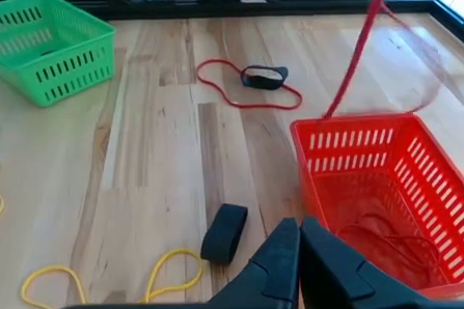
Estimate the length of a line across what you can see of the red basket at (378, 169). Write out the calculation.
Actual span ≈ 15.4 cm
Opposite edges: (330, 119), (458, 294)
Span in the image = √((458 − 330)² + (294 − 119)²) = 217 px
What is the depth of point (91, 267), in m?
0.24
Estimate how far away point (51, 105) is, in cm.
35.7
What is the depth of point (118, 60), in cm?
42.6
